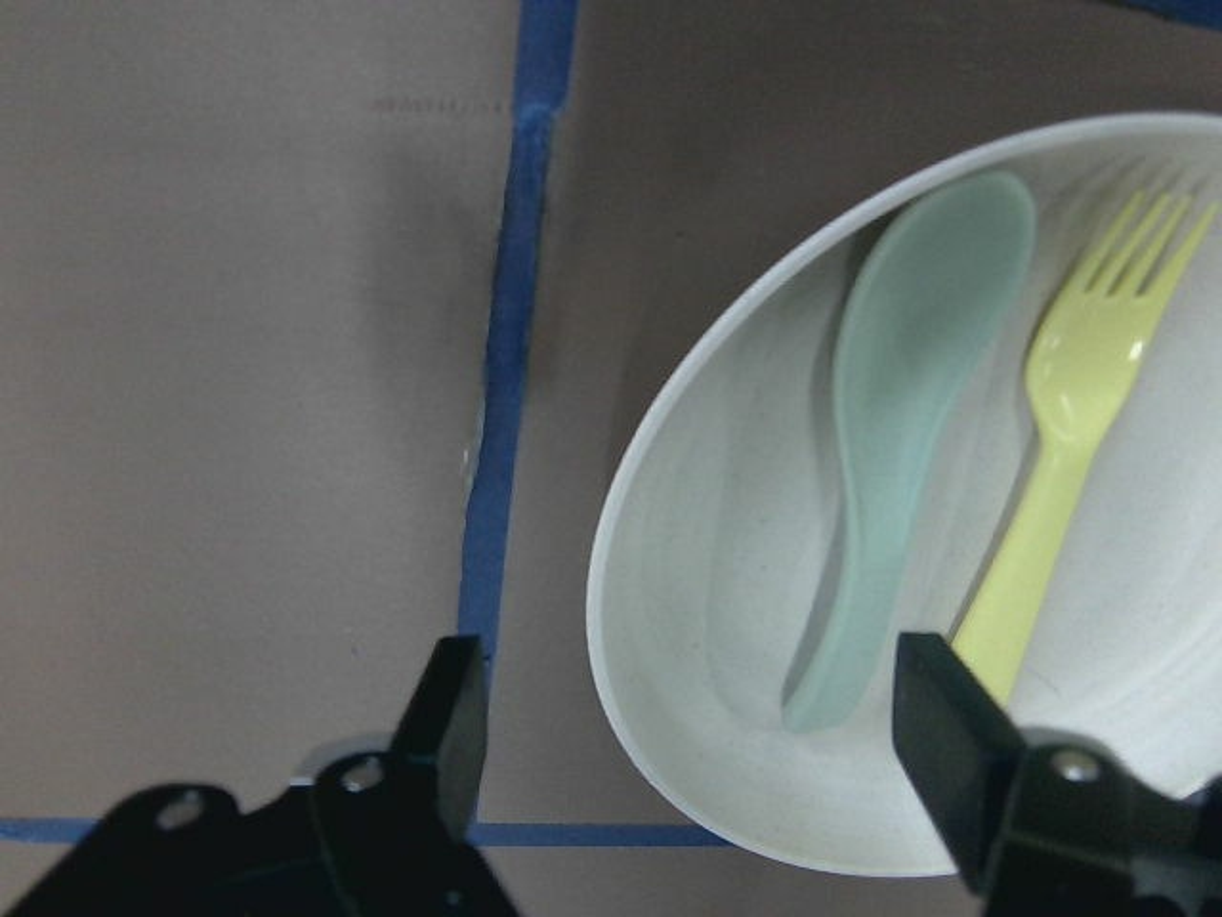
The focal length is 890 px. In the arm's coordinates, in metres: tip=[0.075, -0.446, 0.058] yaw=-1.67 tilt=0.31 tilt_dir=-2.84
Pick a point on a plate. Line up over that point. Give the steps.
Plate: pixel (718, 526)
Spot straight below the gripper: (648, 506)
Offset right in the picture ≈ 0.018 m
Offset up in the picture ≈ -0.008 m
Picture right, in the arm's axes = (cos(yaw), sin(yaw)) = (cos(-1.67), sin(-1.67)) = (-0.099, -0.995)
Picture up, in the arm's axes = (-sin(yaw), cos(yaw)) = (0.995, -0.099)
Move = offset right · picture right + offset up · picture up = 0.018 · (-0.099, -0.995) + (-0.008) · (0.995, -0.099) = (-0.010, -0.017) m
Goal = tip + move = (0.075, -0.446) + (-0.010, -0.017) = (0.065, -0.463) m
Distance to move = √((-0.010)² + (-0.017)²) = 0.01972 m
Lined up to begin with (within 0.02 m)? 0.01972 < 0.02, so yes
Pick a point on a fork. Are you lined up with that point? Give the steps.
Fork: pixel (1096, 329)
Spot straight below the gripper: (648, 506)
Offset right in the picture ≈ 0.096 m
Offset up in the picture ≈ 0.041 m
Picture right, in the arm's axes = (cos(yaw), sin(yaw)) = (cos(-1.67), sin(-1.67)) = (-0.099, -0.995)
Picture up, in the arm's axes = (-sin(yaw), cos(yaw)) = (0.995, -0.099)
Move = offset right · picture right + offset up · picture up = 0.096 · (-0.099, -0.995) + 0.041 · (0.995, -0.099) = (0.031, -0.100) m
Goal = tip + move = (0.075, -0.446) + (0.031, -0.100) = (0.106, -0.546) m
Distance to move = √(0.031² + (-0.100)²) = 0.105 m
Lined up (within 0.02 m)? 0.105 ≥ 0.02, so no
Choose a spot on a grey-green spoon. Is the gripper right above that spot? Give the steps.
Grey-green spoon: pixel (936, 287)
Spot straight below the gripper: (648, 506)
Offset right in the picture ≈ 0.063 m
Offset up in the picture ≈ 0.050 m
Picture right, in the arm's axes = (cos(yaw), sin(yaw)) = (cos(-1.67), sin(-1.67)) = (-0.099, -0.995)
Picture up, in the arm's axes = (-sin(yaw), cos(yaw)) = (0.995, -0.099)
Move = offset right · picture right + offset up · picture up = 0.063 · (-0.099, -0.995) + 0.050 · (0.995, -0.099) = (0.044, -0.068) m
Goal = tip + move = (0.075, -0.446) + (0.044, -0.068) = (0.119, -0.514) m
Distance to move = √(0.044² + (-0.068)²) = 0.081 m
Lined up (within 0.02 m)? 0.081 ≥ 0.02, so no
